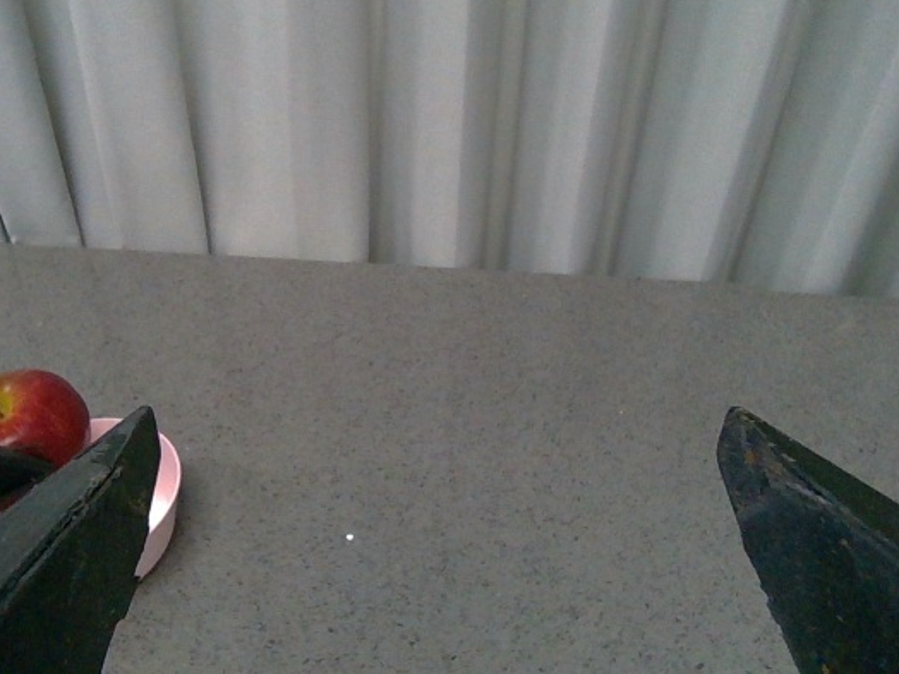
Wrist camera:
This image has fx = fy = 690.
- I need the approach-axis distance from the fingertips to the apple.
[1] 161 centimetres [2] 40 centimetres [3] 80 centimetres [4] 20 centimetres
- 4
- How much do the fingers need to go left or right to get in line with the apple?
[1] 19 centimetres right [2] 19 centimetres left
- 2
